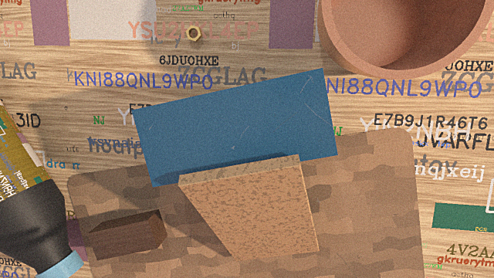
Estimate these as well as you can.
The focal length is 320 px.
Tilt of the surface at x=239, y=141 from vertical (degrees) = 90 degrees
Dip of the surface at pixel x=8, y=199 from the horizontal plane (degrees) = 44 degrees
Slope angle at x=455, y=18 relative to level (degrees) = 88 degrees
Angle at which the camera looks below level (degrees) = 76 degrees
